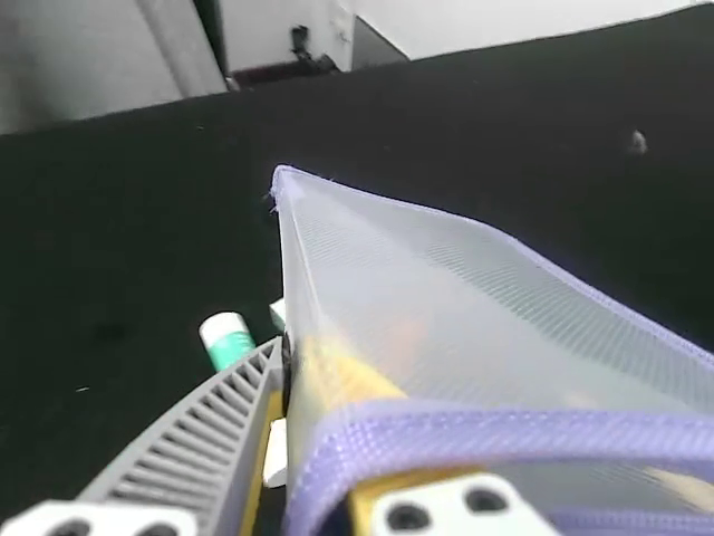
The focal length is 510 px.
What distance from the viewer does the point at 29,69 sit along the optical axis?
0.427m

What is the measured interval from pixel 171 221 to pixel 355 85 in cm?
20.4

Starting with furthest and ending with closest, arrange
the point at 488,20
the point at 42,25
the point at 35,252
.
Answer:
1. the point at 488,20
2. the point at 42,25
3. the point at 35,252

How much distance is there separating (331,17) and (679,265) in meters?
1.320

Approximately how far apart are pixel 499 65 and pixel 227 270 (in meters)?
0.324

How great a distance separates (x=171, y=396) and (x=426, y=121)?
10.96 inches

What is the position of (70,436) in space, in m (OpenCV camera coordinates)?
(-0.120, 0.076, 0.223)

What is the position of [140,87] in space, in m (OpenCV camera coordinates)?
(-0.194, -0.165, 0.484)

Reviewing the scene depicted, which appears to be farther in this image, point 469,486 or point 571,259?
point 571,259

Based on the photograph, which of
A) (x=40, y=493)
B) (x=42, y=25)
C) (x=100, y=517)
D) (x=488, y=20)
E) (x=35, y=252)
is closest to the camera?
(x=100, y=517)

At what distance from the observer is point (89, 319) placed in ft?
0.863

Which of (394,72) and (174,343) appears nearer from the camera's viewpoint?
(174,343)

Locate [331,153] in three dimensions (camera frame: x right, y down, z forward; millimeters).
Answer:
(-9, -78, 367)

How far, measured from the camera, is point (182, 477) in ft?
0.276

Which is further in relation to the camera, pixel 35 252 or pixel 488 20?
pixel 488 20

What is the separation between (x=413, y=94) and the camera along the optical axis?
1.388 ft

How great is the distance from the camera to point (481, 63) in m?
0.462

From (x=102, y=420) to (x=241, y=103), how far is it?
0.266m

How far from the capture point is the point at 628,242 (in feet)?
1.050

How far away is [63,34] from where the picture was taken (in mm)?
423

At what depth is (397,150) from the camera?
1.223 ft

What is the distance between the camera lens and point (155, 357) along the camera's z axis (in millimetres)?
250

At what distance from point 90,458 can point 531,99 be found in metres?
0.402
